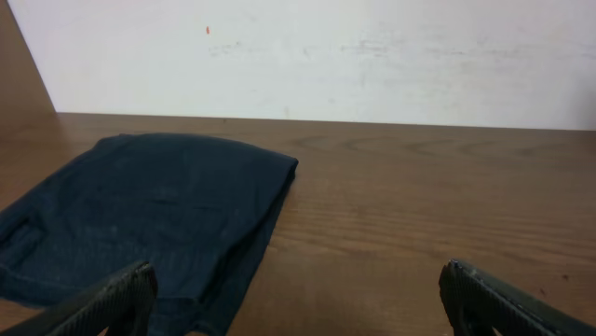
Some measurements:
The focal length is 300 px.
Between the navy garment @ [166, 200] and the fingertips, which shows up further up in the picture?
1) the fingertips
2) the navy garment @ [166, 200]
2
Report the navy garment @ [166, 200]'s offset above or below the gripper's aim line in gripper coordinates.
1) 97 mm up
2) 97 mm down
2
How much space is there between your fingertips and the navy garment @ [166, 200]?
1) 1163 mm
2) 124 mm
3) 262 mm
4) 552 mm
3
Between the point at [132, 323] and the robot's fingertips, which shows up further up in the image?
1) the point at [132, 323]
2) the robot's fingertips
2
